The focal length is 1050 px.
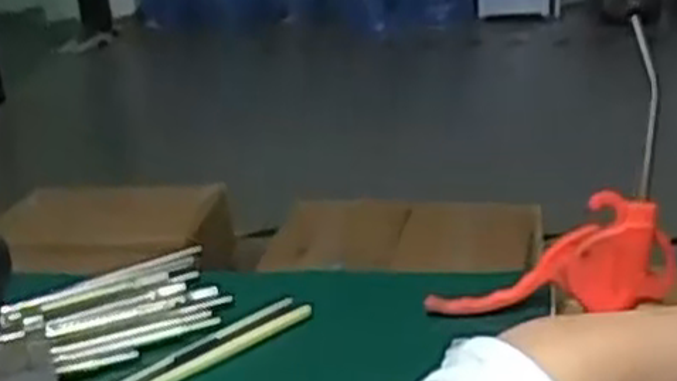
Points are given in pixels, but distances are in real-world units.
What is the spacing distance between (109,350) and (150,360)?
24 mm

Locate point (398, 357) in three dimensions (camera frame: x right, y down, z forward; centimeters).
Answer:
(3.3, 9.3, 57.9)

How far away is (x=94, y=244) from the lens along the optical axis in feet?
5.094

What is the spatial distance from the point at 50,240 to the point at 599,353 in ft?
4.445

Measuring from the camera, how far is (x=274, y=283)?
60.7 centimetres

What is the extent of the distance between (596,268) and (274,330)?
179mm

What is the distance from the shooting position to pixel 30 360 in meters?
0.505

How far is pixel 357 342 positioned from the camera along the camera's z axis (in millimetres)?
584

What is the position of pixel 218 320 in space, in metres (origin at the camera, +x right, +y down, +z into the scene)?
(-0.069, 0.075, 0.596)

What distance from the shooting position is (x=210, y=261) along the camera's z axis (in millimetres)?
1677

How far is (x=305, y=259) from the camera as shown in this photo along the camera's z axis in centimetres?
168.8

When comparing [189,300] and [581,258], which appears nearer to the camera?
[581,258]

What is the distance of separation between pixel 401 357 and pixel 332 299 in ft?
0.170

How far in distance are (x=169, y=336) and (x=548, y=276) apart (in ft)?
0.696

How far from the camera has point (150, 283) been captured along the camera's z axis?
0.636 meters

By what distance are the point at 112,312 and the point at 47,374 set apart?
0.342 ft

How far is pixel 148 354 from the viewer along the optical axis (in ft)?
1.883

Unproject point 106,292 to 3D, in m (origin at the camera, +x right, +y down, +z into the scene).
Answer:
(-0.141, 0.062, 0.633)

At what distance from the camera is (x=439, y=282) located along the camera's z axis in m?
0.581
